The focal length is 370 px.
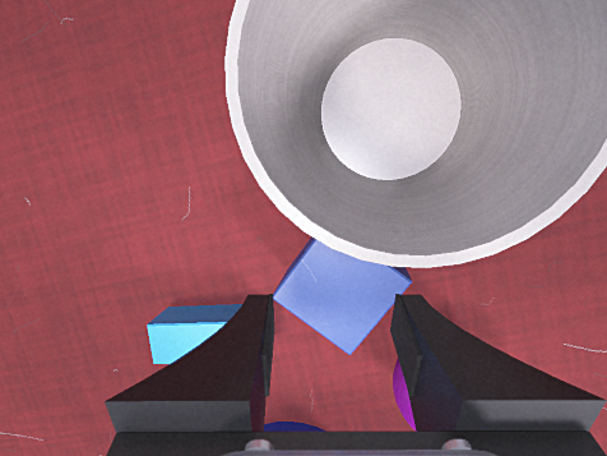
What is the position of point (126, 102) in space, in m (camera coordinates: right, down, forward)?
(-0.083, -0.059, 0.170)

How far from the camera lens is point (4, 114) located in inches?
7.08

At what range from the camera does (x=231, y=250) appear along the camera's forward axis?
17.8 centimetres

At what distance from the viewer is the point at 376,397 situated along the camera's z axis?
18.2 centimetres

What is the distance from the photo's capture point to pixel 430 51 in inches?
5.74

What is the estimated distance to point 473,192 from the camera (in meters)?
0.11

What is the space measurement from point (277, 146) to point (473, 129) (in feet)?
0.26

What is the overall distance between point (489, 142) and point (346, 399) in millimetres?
136

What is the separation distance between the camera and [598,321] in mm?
161

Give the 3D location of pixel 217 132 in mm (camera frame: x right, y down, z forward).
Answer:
(-40, -44, 167)

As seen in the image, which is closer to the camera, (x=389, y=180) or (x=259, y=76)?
(x=259, y=76)

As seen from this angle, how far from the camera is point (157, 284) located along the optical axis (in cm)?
18.6

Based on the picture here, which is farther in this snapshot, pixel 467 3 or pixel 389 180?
pixel 389 180

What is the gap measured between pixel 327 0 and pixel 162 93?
3.66 inches

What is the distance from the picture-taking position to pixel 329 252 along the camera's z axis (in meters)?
0.13

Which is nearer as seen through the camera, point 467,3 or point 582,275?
point 467,3

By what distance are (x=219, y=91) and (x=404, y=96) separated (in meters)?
0.08
